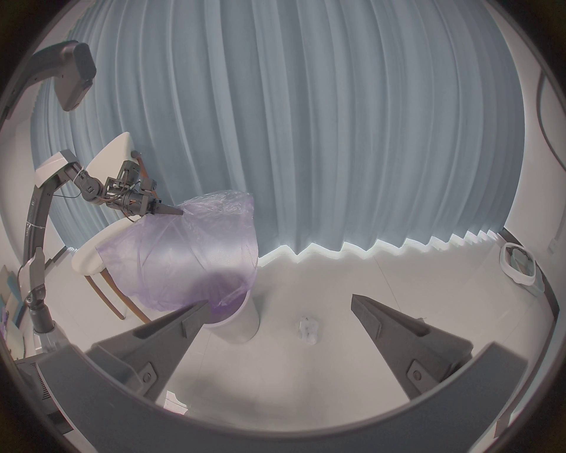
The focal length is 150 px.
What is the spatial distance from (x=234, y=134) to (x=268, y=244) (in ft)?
1.880

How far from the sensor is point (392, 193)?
0.612 metres

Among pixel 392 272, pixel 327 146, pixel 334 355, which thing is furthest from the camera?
pixel 392 272

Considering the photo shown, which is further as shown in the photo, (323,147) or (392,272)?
(392,272)

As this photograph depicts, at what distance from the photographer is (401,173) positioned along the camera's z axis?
55.4cm

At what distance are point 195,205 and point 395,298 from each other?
0.852 m

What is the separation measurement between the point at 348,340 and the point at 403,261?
564mm

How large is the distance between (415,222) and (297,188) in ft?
2.271

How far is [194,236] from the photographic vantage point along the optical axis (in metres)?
0.373

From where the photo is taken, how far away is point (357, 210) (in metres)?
0.680

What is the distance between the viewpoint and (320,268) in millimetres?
749

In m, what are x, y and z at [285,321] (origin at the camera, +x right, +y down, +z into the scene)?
(0.013, 0.370, 0.540)

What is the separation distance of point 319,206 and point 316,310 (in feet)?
1.481

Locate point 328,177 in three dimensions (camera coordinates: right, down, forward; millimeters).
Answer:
(193, -207, 603)

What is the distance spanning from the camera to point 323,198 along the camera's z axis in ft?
2.167

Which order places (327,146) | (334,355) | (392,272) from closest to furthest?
1. (334,355)
2. (327,146)
3. (392,272)

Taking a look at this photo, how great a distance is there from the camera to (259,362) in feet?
1.335

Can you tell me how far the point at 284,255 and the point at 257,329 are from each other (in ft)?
1.392

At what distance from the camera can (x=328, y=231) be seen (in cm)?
76.7

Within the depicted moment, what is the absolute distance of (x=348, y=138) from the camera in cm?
51.0

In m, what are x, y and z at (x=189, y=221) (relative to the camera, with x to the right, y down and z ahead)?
(-0.249, -0.017, 0.367)

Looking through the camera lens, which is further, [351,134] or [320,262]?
[320,262]
